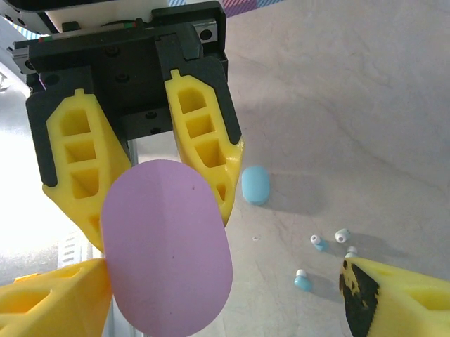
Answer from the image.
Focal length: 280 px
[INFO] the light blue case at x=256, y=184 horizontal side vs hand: right
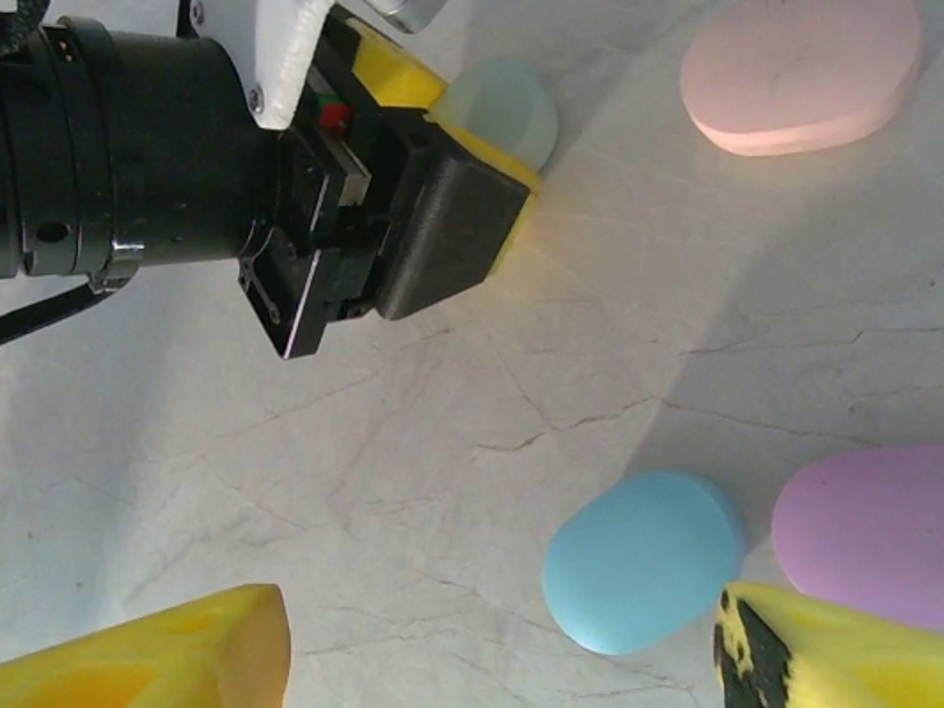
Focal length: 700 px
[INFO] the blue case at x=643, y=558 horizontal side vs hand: right
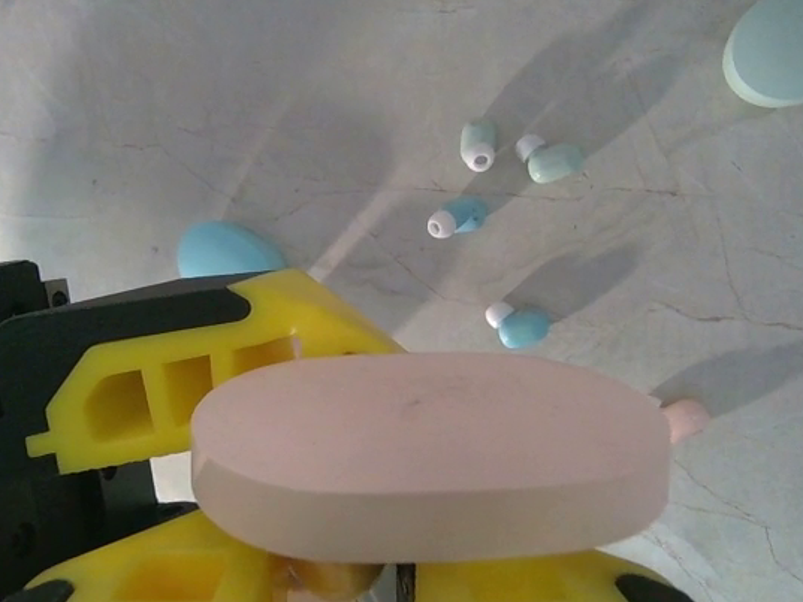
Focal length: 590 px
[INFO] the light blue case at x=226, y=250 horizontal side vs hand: left
